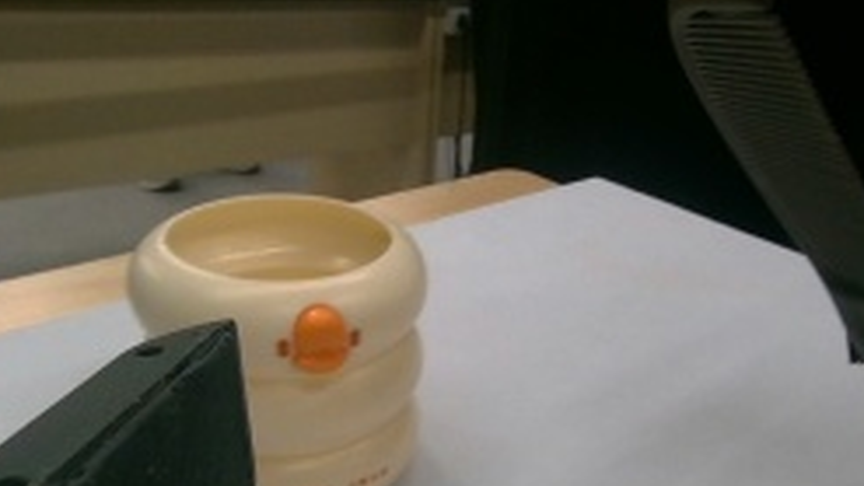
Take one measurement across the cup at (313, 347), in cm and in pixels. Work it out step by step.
Physical size ≈ 12.7 cm
Edge pixels: (231, 199), (389, 484)
Size in pixels = √((389 − 231)² + (484 − 199)²) = 326 px
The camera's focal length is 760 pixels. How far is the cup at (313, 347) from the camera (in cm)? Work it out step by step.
Depth = focal length × physical size / size in pixels = 760 × 12.7 / 326 = 29.6 cm
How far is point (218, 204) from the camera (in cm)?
29.1
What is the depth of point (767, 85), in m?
0.176
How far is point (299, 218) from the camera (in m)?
0.308
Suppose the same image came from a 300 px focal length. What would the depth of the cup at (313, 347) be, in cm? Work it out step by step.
Depth = focal length × physical size / size in pixels = 300 × 12.7 / 326 = 11.7 cm
